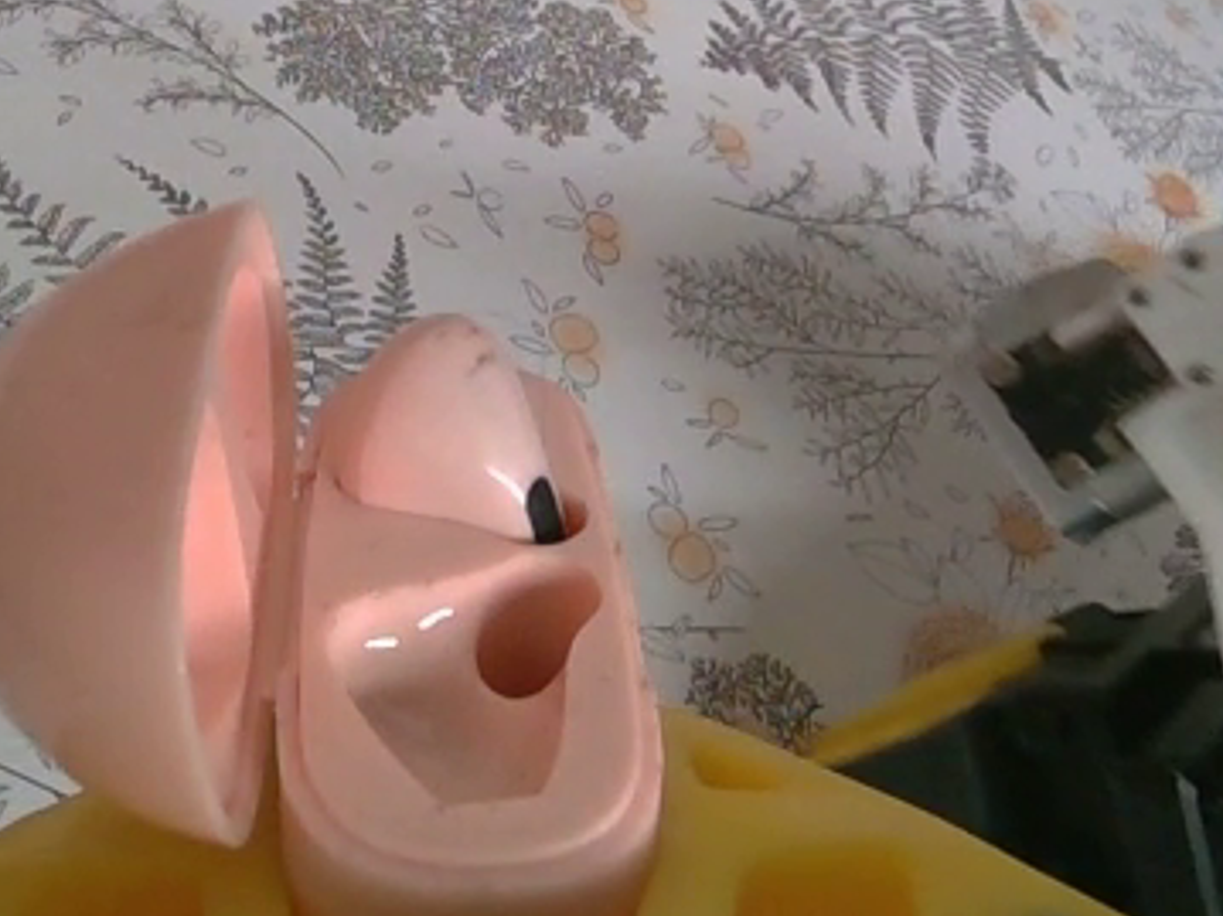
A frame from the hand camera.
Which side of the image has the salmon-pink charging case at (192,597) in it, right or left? left
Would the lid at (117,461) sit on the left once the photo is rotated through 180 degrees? no
